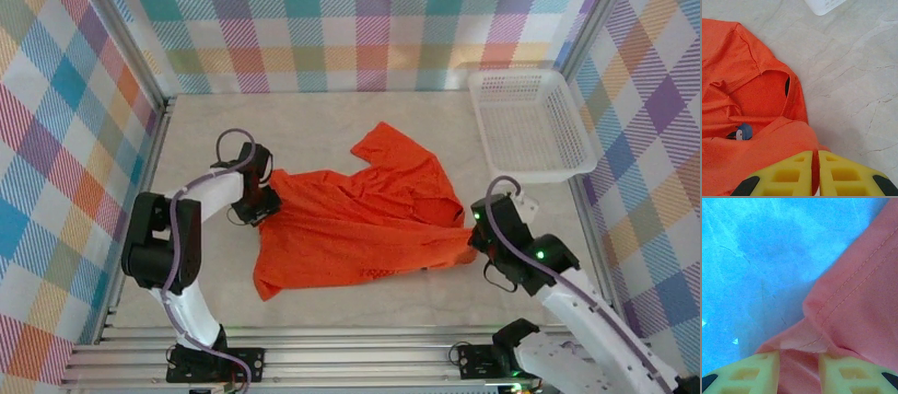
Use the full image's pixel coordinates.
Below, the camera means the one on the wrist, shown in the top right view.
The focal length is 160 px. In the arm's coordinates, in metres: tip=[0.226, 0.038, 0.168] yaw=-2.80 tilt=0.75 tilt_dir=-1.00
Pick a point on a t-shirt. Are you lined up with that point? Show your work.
T-shirt: at (724, 81)
Going straight down, the gripper lands at: (837, 148)
Gap right in the picture ~ -0.201 m
Gap up in the picture ~ 0.121 m
Picture right, in the arm's axes = (cos(yaw), sin(yaw)) = (cos(-2.80), sin(-2.80)) = (-0.942, -0.335)
Picture up, in the arm's axes = (-sin(yaw), cos(yaw)) = (0.335, -0.942)
Move = gap right * picture right + gap up * picture up = -0.201 * (-0.942, -0.335) + 0.121 * (0.335, -0.942) = (0.230, -0.047) m
Target = tip + move = (0.226, 0.038) + (0.230, -0.047) = (0.456, -0.009) m
Length of the move = sqrt(0.230**2 + (-0.047)**2) = 0.235 m
Lined up (within 0.02 m)? 0.235 >= 0.02, so no
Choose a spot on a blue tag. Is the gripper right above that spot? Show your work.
Blue tag: at (744, 131)
Going straight down, the gripper lands at: (837, 148)
Gap right in the picture ~ -0.150 m
Gap up in the picture ~ 0.028 m
Picture right, in the arm's axes = (cos(yaw), sin(yaw)) = (cos(-2.80), sin(-2.80)) = (-0.942, -0.335)
Picture up, in the arm's axes = (-sin(yaw), cos(yaw)) = (0.335, -0.942)
Move = gap right * picture right + gap up * picture up = -0.150 * (-0.942, -0.335) + 0.028 * (0.335, -0.942) = (0.151, 0.024) m
Target = tip + move = (0.226, 0.038) + (0.151, 0.024) = (0.377, 0.062) m
Length of the move = sqrt(0.151**2 + 0.024**2) = 0.153 m
Lined up (within 0.02 m)? 0.153 >= 0.02, so no
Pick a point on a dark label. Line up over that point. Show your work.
Dark label: at (787, 86)
Going straight down, the gripper lands at: (837, 148)
Gap right in the picture ~ -0.079 m
Gap up in the picture ~ 0.102 m
Picture right, in the arm's axes = (cos(yaw), sin(yaw)) = (cos(-2.80), sin(-2.80)) = (-0.942, -0.335)
Picture up, in the arm's axes = (-sin(yaw), cos(yaw)) = (0.335, -0.942)
Move = gap right * picture right + gap up * picture up = -0.079 * (-0.942, -0.335) + 0.102 * (0.335, -0.942) = (0.109, -0.070) m
Target = tip + move = (0.226, 0.038) + (0.109, -0.070) = (0.335, -0.032) m
Length of the move = sqrt(0.109**2 + (-0.070)**2) = 0.130 m
Already lined up (within 0.02 m)? 0.130 >= 0.02, so no
